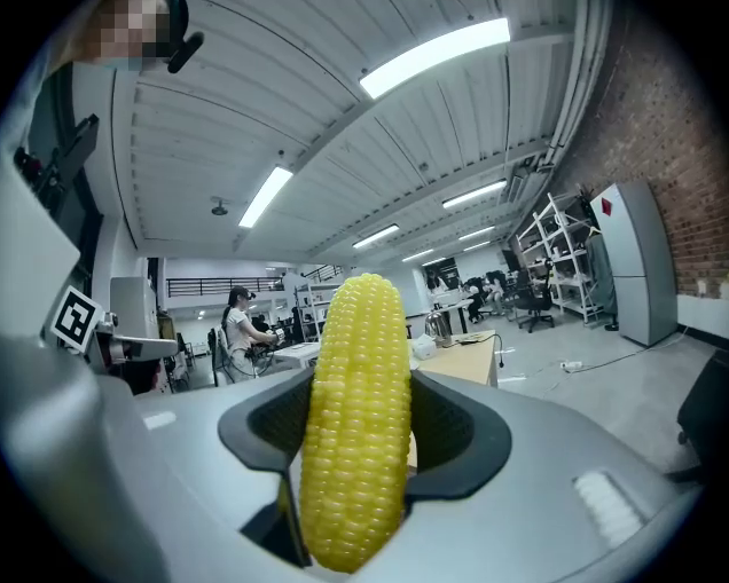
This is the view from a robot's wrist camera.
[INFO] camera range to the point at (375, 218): 317 cm
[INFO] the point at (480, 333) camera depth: 94 cm
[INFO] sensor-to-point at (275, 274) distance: 571 cm
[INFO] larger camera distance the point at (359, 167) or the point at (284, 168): the point at (359, 167)
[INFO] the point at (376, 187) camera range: 242 cm
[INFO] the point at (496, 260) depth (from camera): 425 cm
